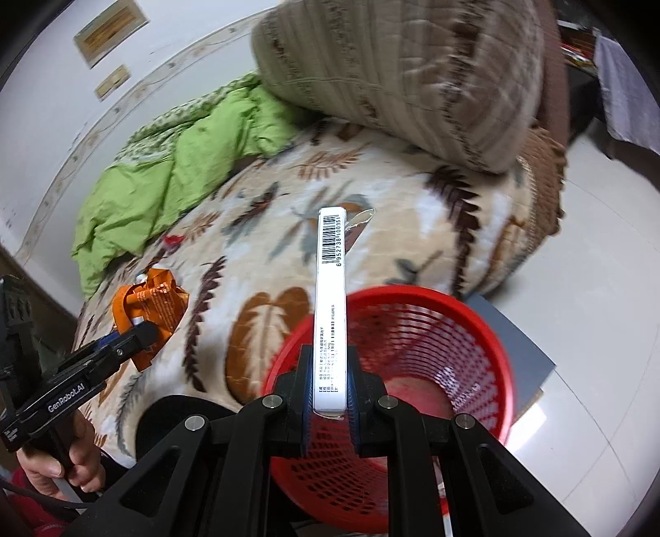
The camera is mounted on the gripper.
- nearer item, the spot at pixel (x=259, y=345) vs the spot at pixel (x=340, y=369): the spot at pixel (x=340, y=369)
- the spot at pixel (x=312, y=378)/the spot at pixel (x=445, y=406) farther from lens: the spot at pixel (x=445, y=406)
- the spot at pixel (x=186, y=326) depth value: 334 millimeters
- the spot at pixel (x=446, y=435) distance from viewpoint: 65 millimeters
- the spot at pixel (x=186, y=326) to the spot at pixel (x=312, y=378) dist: 311 millimeters
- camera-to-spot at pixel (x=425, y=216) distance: 278 millimeters
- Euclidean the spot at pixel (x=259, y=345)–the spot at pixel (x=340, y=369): 194 millimeters
